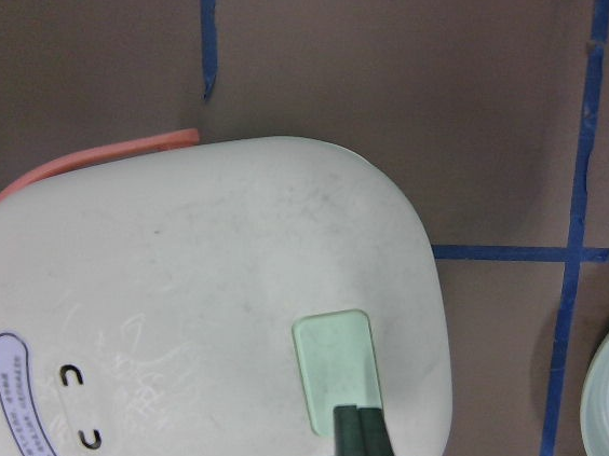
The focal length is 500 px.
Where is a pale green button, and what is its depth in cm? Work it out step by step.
Position in the image: (334, 345)
Opposite edges: (302, 379), (375, 366)
Size in the image = √((375 - 302)² + (379 - 366)²) = 74 px
Real size ≈ 2.5 cm
Distance from the camera = focal length · real size / size in the image = 500 · 2.5 / 74 = 16.9 cm
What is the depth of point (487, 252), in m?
0.34
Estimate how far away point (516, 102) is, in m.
0.32
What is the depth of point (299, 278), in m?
0.16
